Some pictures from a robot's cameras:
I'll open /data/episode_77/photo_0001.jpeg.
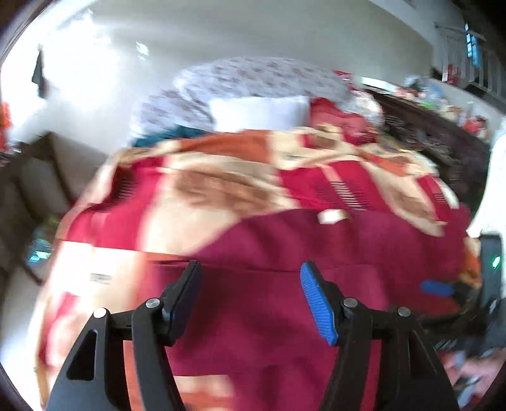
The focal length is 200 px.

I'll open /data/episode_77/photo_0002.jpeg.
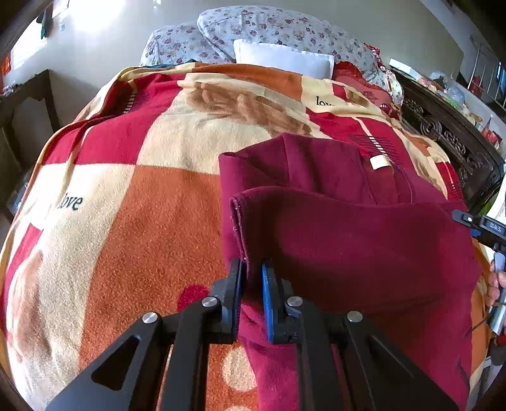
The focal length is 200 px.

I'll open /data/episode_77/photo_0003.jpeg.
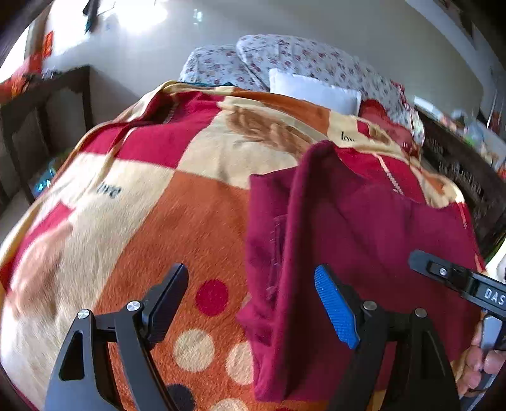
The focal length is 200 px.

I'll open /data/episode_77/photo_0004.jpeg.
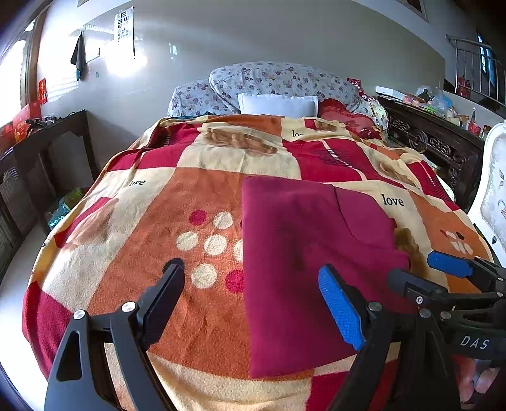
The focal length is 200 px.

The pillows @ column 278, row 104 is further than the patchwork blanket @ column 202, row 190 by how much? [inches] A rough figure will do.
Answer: 19 inches
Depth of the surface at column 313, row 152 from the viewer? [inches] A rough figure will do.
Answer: 20 inches
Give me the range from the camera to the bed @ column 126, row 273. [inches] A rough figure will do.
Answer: 8 inches
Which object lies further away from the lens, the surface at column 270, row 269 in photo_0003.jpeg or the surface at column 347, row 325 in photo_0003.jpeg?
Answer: The surface at column 270, row 269 in photo_0003.jpeg
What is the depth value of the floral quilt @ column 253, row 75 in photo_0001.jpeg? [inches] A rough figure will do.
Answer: 29 inches
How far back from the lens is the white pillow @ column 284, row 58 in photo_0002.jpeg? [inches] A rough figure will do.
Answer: 21 inches
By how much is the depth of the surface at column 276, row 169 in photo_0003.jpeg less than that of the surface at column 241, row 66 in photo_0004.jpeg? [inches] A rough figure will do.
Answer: 25 inches
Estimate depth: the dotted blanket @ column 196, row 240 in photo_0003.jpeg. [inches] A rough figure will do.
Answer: 7 inches
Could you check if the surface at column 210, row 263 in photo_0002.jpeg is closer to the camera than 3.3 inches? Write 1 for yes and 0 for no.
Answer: 0
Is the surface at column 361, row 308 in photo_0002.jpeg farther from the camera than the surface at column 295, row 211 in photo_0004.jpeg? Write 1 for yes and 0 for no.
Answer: 0
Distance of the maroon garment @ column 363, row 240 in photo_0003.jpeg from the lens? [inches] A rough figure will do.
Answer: 7 inches
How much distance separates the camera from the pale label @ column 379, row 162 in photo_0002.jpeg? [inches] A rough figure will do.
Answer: 8 inches
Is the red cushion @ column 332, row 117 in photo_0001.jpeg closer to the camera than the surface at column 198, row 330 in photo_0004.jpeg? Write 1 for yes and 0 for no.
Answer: 0
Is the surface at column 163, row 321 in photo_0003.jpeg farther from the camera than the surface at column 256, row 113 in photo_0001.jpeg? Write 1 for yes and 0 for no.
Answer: 0
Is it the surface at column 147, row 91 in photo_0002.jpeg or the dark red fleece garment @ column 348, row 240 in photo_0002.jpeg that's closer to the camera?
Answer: The dark red fleece garment @ column 348, row 240 in photo_0002.jpeg
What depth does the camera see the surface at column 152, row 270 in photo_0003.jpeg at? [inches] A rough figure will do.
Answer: 6 inches
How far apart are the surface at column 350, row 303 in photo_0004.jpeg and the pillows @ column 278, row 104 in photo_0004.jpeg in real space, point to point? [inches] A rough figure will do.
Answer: 37 inches
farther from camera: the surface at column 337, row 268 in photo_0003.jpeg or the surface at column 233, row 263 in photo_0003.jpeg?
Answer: The surface at column 233, row 263 in photo_0003.jpeg
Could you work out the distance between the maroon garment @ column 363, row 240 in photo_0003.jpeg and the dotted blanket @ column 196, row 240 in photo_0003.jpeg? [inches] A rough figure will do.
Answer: 6 inches
